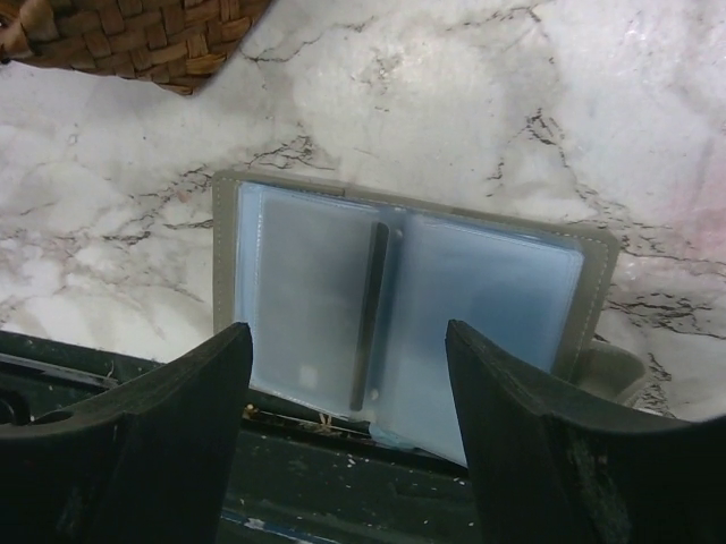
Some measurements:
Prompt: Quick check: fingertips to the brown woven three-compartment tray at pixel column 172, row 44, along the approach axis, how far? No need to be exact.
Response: Looks like 74 mm.

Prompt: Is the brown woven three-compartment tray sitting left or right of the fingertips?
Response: My answer: left.

